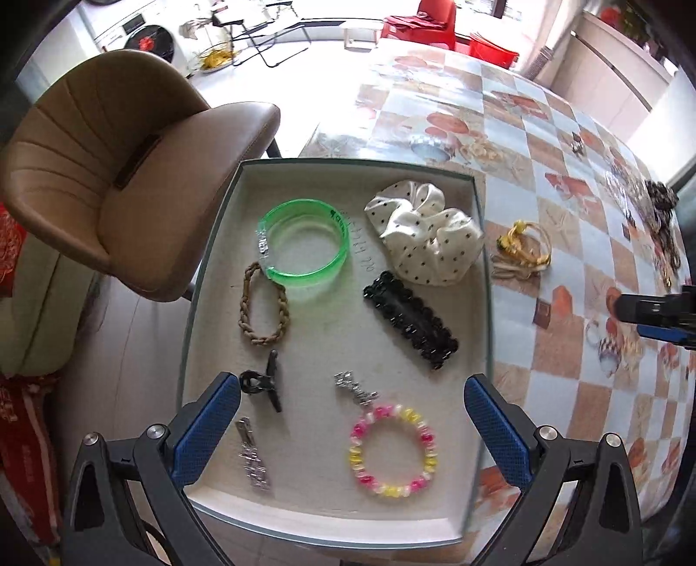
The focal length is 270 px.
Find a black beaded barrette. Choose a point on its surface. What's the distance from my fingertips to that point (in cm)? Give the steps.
Where the fingertips would meet: at (350, 368), depth ≈ 13.1 cm
Black beaded barrette: at (410, 326), depth ≈ 18.6 cm
Forward = object depth − fingertip depth = 18.6 − 13.1 = 5.5 cm
Right of the fingertips ≈ 4.2 cm
Down from the fingertips ≈ -1.4 cm
Total distance = √(forward² + right² + down²) = √(5.5² + 4.2² + (-1.4)²) = 7.1 cm
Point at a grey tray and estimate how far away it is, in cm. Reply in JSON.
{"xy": [484, 278], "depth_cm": 17.7}
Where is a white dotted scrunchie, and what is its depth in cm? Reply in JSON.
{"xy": [423, 232], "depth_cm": 17.9}
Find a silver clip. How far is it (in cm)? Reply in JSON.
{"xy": [252, 457], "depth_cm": 16.7}
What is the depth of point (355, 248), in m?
0.212
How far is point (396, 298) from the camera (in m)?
0.196
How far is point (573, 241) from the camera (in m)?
0.217
